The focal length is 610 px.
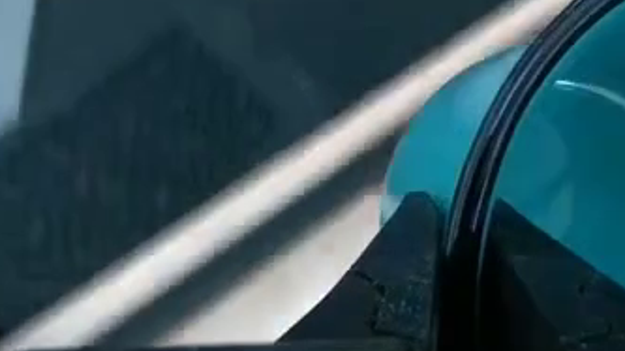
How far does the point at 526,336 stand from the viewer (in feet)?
0.223

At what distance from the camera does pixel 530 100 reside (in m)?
0.087

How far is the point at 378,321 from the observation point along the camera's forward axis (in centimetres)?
6.4

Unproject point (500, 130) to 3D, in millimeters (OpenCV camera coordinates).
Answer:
(28, -7, 86)

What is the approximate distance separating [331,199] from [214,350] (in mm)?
307

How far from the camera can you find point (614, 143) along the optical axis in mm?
135

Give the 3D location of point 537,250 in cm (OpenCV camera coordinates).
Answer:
(3.0, 1.0, 7.9)

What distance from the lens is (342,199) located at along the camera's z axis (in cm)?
34.5

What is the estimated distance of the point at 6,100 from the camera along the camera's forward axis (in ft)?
3.932

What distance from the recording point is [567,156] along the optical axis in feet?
0.445

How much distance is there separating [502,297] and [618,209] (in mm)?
78

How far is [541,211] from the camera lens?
0.447 feet

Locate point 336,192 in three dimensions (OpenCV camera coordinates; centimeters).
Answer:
(1.5, 0.9, 34.6)

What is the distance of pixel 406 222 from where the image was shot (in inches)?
3.61
